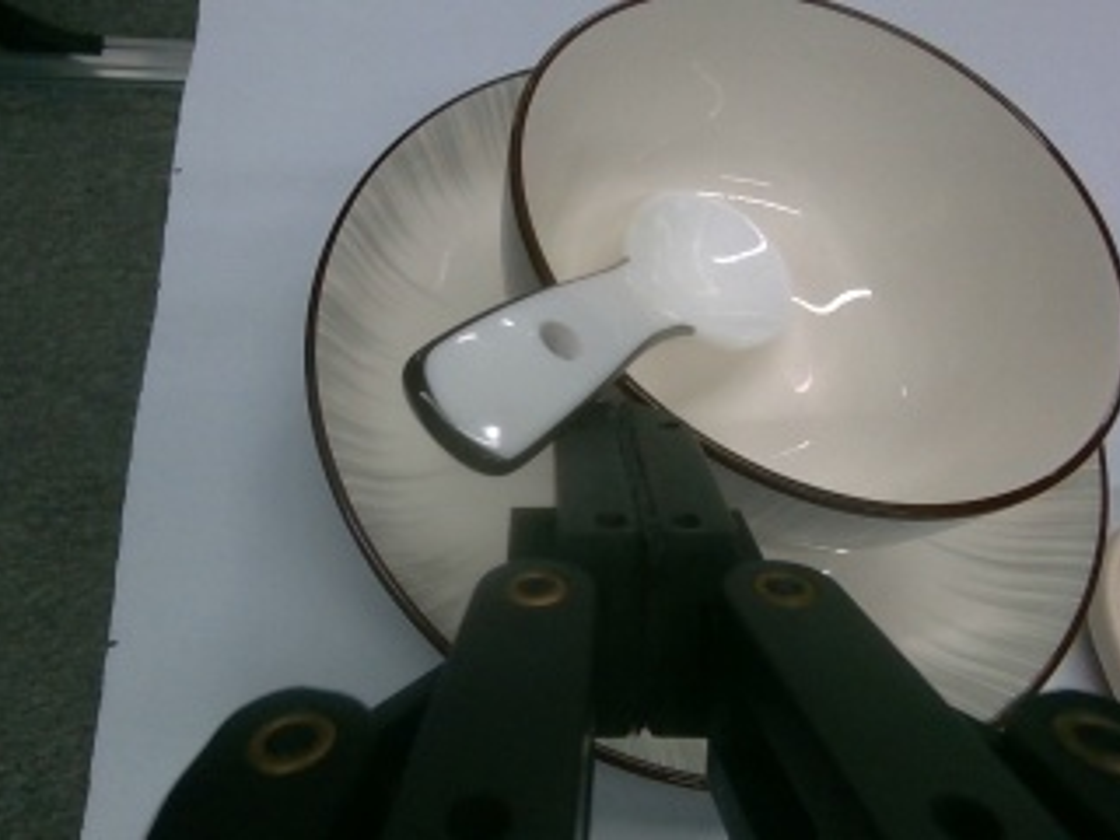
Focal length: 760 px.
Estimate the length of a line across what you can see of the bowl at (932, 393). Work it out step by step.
Physical span ≈ 11.4 cm
Edge pixels: (560, 42), (1086, 454)
Span in the image = √((1086 - 560)² + (454 - 42)²) = 668 px
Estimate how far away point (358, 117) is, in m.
0.222
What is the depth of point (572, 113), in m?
0.149
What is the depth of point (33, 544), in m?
0.793
